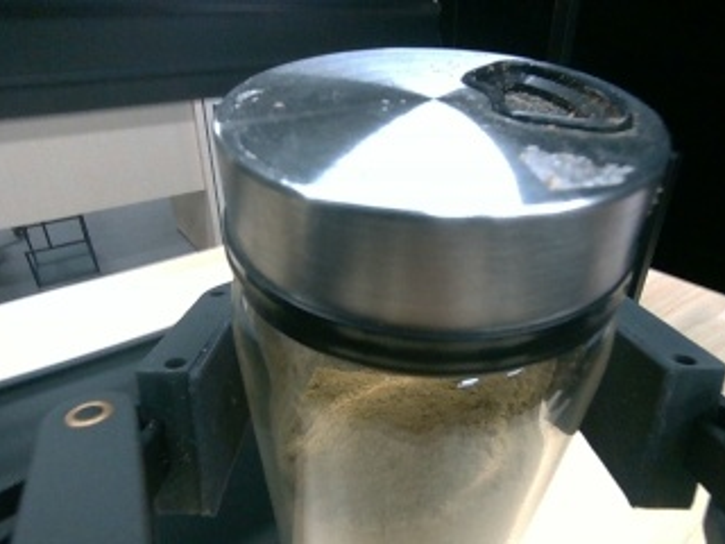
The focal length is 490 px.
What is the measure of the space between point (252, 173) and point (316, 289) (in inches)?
0.61

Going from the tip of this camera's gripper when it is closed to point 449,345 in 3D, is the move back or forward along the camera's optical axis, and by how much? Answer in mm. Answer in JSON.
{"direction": "back", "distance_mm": 54}

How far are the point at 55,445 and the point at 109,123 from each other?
135.1 centimetres

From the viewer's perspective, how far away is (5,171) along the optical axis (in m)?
1.155

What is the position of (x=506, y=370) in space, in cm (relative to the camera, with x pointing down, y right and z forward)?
(1.3, 1.8, 6.2)

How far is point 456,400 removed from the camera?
63 mm

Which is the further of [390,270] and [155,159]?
[155,159]

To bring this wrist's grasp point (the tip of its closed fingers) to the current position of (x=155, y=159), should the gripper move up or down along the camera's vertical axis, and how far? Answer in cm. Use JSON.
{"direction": "up", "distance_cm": 30.3}

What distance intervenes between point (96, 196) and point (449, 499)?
139.7cm

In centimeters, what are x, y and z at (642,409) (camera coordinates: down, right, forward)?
(2.2, 4.5, 7.8)

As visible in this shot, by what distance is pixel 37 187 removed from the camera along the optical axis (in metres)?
1.194

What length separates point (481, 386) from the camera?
0.063m

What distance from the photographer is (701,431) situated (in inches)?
2.89

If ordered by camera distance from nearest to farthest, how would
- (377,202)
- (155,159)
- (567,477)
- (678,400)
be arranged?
(377,202)
(678,400)
(567,477)
(155,159)

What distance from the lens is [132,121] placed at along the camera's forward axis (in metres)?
1.240

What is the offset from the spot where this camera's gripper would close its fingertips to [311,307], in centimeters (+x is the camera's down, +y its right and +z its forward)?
(-0.3, -1.7, -5.2)

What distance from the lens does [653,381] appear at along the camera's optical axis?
7.6 cm

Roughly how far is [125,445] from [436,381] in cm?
4.0

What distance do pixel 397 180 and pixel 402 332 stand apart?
0.059 feet

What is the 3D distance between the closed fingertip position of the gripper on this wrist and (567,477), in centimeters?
22.3

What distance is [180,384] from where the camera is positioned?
7.3 centimetres

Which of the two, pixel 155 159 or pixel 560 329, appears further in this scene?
pixel 155 159

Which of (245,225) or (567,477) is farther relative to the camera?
(567,477)

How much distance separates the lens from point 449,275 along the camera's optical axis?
5.5 centimetres

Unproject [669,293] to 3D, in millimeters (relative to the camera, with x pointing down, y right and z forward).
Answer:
(21, 296, 469)

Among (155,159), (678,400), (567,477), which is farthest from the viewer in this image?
(155,159)

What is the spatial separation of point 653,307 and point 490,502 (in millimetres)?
447
